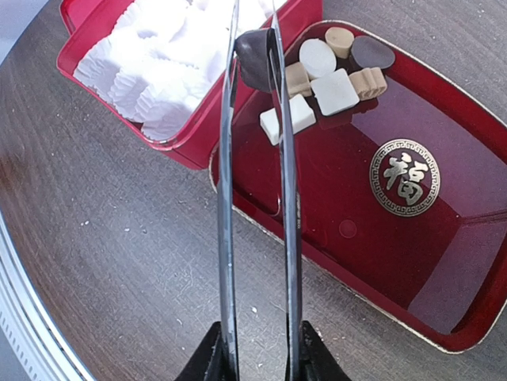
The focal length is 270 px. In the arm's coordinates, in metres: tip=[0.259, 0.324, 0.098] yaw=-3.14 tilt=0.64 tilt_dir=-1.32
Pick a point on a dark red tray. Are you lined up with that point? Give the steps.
Dark red tray: pixel (425, 259)
Going straight down, the gripper lands at: (284, 292)
Error right in the image ≈ 0.101 m
Error up in the image ≈ 0.017 m
Image right, in the arm's axes = (cos(yaw), sin(yaw)) = (cos(-3.14), sin(-3.14)) = (-1.000, -0.002)
Image up, in the arm's axes = (-sin(yaw), cos(yaw)) = (0.002, -1.000)
Move = error right × image right + error up × image up = 0.101 × (-1.000, -0.002) + 0.017 × (0.002, -1.000) = (-0.101, -0.017) m
Goal = tip + move = (0.259, 0.324) + (-0.101, -0.017) = (0.158, 0.307) m
Distance to move = √((-0.101)² + (-0.017)²) = 0.102 m
Lined up (within 0.02 m)? 0.102 ≥ 0.02, so no
